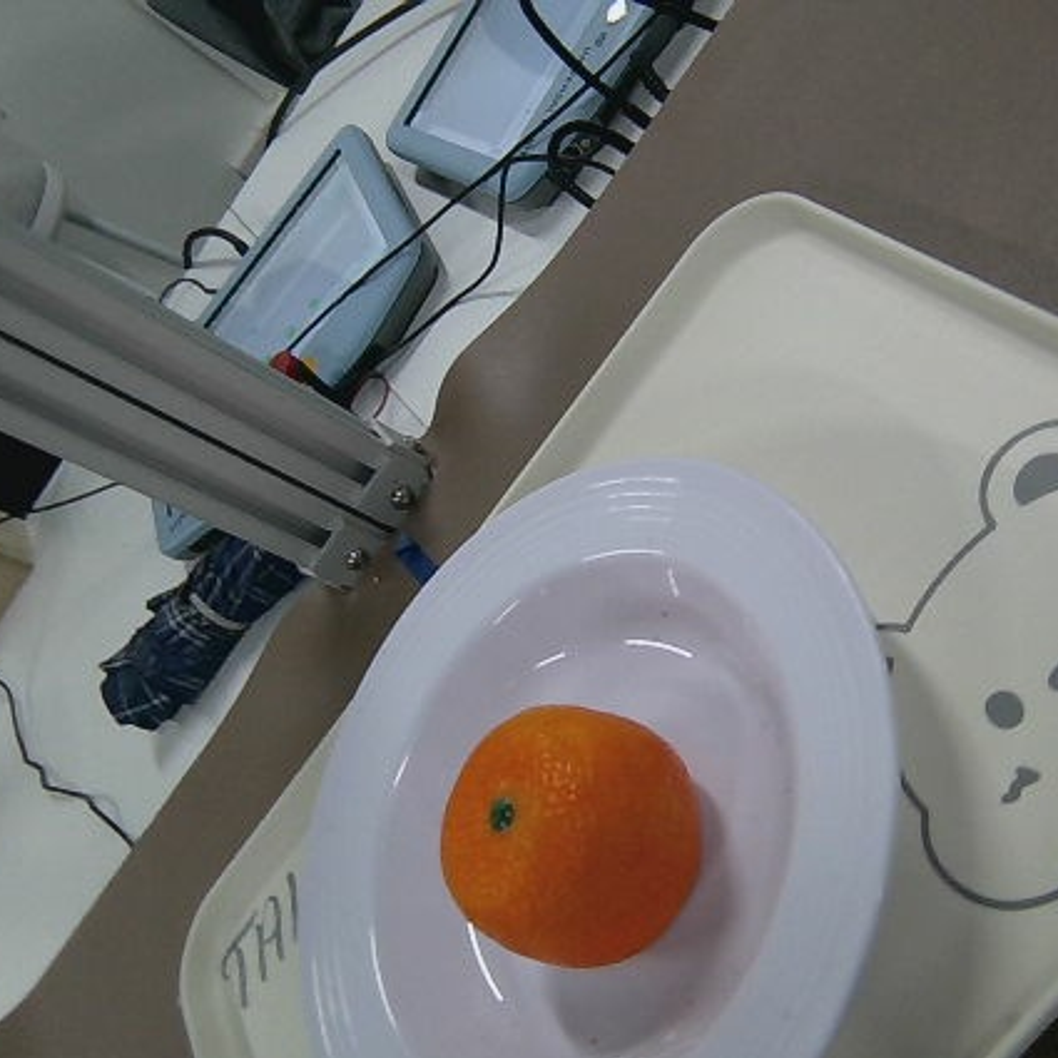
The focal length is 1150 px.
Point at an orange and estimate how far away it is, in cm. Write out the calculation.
Pixel: (571, 832)
Endpoints: (450, 795), (696, 877)
Size in pixels = √((696 − 450)² + (877 − 795)²) = 259 px
True size ≈ 6.5 cm
Depth = focal length × true size / size in pixels = 1150 × 6.5 / 259 = 28.9 cm
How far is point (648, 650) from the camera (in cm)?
34.1
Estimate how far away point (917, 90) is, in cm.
38.8
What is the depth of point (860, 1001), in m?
0.282
